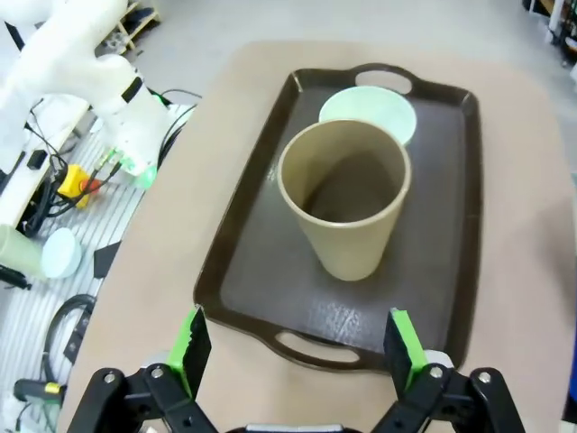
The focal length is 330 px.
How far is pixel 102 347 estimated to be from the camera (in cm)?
35.6

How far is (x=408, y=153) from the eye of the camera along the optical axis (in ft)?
1.30

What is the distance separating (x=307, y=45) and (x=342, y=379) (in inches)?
21.56

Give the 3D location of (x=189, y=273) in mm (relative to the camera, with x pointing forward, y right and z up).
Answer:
(381, -125, -60)

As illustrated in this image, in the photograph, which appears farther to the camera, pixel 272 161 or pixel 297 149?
pixel 272 161

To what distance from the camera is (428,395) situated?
0.08 m

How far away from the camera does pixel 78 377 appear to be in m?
0.34

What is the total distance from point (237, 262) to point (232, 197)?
0.08 m

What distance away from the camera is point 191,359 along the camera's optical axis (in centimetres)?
11.1

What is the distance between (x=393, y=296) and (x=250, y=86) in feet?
1.33

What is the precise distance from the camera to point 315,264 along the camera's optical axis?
354 millimetres

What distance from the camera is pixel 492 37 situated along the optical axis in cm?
176.8

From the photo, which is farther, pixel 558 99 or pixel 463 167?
pixel 558 99

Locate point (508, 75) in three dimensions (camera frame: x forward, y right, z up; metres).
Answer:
(0.437, 0.373, 0.257)

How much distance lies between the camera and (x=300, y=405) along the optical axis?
0.29 metres

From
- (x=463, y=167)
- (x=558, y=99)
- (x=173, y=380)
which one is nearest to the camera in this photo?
(x=173, y=380)

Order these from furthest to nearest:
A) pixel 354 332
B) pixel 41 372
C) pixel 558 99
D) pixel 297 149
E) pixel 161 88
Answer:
pixel 161 88 → pixel 558 99 → pixel 41 372 → pixel 354 332 → pixel 297 149

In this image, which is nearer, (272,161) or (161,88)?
(272,161)

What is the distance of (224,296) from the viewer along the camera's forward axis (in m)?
0.36

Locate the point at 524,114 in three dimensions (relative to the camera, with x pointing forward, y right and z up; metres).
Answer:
(0.396, 0.357, 0.169)

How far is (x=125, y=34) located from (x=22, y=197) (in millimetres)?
2430

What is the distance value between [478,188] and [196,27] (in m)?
2.86

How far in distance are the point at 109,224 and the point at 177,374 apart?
0.64m
